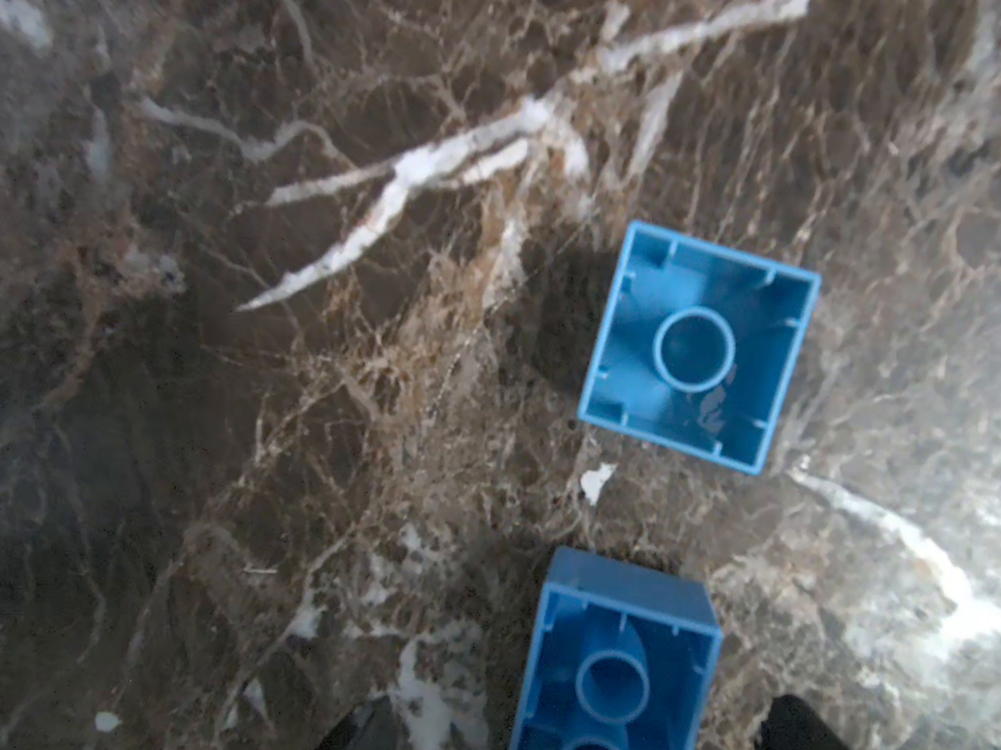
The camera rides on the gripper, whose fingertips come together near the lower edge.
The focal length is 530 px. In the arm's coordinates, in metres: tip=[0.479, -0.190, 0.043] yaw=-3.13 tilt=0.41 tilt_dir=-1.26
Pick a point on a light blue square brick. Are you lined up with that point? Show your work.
Light blue square brick: pixel (699, 348)
Where the gripper would land: (573, 706)
Gap right in the picture ≈ 0.023 m
Gap up in the picture ≈ 0.062 m
Picture right, in the arm's axes = (cos(yaw), sin(yaw)) = (cos(-3.13), sin(-3.13)) = (-1.000, -0.012)
Picture up, in the arm's axes = (-sin(yaw), cos(yaw)) = (0.012, -1.000)
Move = gap right · picture right + gap up · picture up = 0.023 · (-1.000, -0.012) + 0.062 · (0.012, -1.000) = (-0.022, -0.062) m
Goal = tip + move = (0.479, -0.190) + (-0.022, -0.062) = (0.457, -0.252) m
Distance to move = √((-0.022)² + (-0.062)²) = 0.066 m
Lined up (within 0.02 m)? 0.066 ≥ 0.02, so no
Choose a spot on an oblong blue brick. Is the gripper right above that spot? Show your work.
Oblong blue brick: pixel (605, 740)
Where the gripper would land: (573, 706)
Gap right in the picture ≈ 0.006 m
Gap up in the picture ≈ -0.005 m
Picture right, in the arm's axes = (cos(yaw), sin(yaw)) = (cos(-3.13), sin(-3.13)) = (-1.000, -0.012)
Picture up, in the arm's axes = (-sin(yaw), cos(yaw)) = (0.012, -1.000)
Move = gap right · picture right + gap up · picture up = 0.006 · (-1.000, -0.012) + (-0.005) · (0.012, -1.000) = (-0.006, 0.005) m
Goal = tip + move = (0.479, -0.190) + (-0.006, 0.005) = (0.473, -0.185) m
Distance to move = √((-0.006)² + 0.005²) = 0.008 m
Lined up (within 0.02 m)? 0.008 < 0.02, so yes
